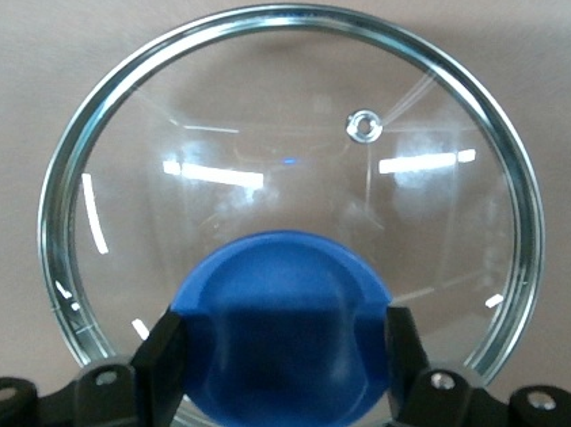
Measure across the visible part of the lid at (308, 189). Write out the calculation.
True span ≈ 16.3 cm
Edge pixels: (46, 178), (539, 199)
Span in the image = √((539 − 46)² + (199 − 178)²) = 493 px
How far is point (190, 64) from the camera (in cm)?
22.4
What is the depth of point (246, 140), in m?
0.225
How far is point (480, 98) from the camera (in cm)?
17.0
